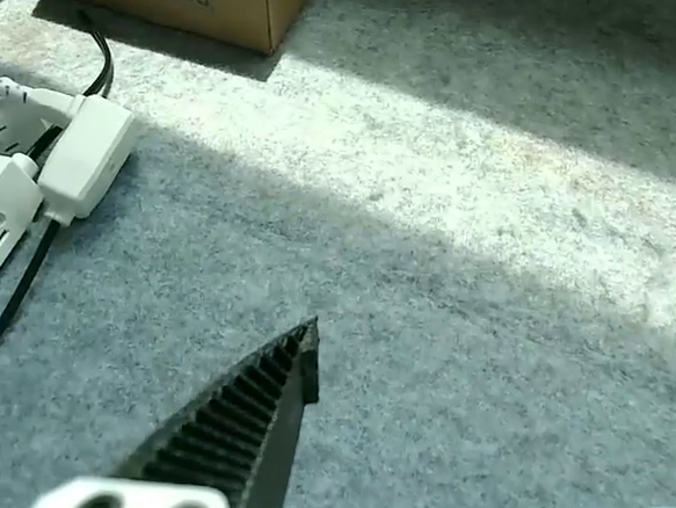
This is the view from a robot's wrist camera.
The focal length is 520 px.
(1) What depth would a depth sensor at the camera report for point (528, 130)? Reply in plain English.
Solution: The distance from the camera to point (528, 130) is 276 mm.
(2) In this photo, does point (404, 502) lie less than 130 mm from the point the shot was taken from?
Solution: no
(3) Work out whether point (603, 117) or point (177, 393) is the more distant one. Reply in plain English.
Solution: Seen from the camera, of point (603, 117) and point (177, 393) the further one is point (603, 117).
